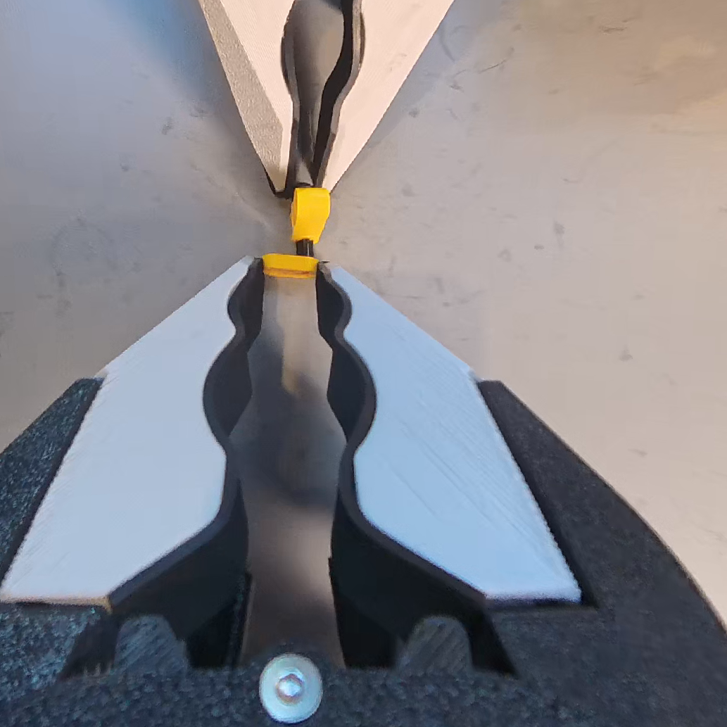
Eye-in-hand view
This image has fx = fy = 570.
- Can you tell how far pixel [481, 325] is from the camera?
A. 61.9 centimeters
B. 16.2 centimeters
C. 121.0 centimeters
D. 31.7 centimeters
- B
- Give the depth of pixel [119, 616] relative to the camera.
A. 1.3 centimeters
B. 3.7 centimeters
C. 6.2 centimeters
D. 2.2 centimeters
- C
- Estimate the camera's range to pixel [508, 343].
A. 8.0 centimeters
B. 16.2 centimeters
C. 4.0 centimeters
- B
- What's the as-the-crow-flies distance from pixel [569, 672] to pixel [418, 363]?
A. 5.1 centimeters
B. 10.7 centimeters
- A
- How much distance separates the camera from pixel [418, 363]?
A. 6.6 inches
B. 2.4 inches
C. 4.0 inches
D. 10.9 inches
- C
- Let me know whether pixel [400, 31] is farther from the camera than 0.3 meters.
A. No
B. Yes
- A
